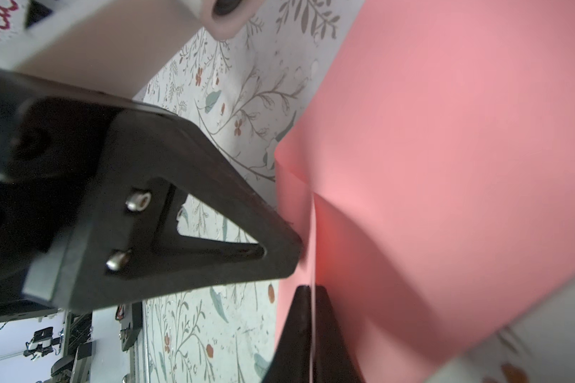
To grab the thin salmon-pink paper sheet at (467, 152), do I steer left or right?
Right
